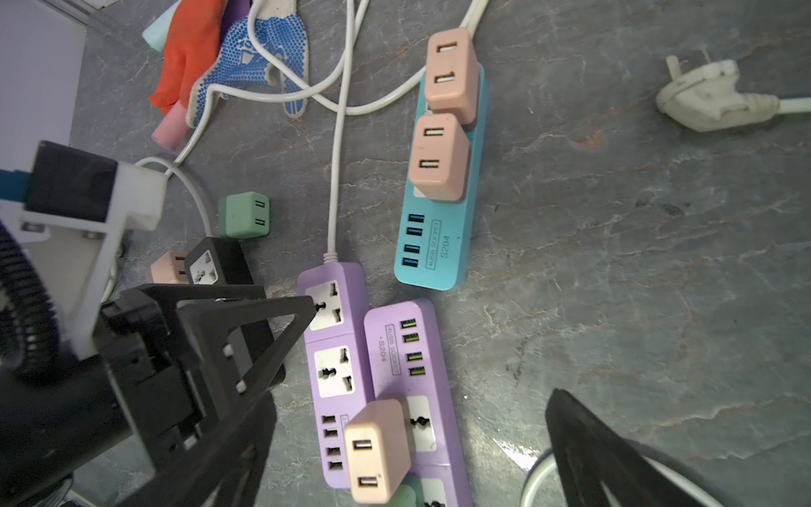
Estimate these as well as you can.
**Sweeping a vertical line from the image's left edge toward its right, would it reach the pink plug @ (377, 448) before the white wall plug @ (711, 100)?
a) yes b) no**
a) yes

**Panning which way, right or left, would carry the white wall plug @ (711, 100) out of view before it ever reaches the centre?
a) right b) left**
b) left

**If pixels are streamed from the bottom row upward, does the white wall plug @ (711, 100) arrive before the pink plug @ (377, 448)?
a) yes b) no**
b) no

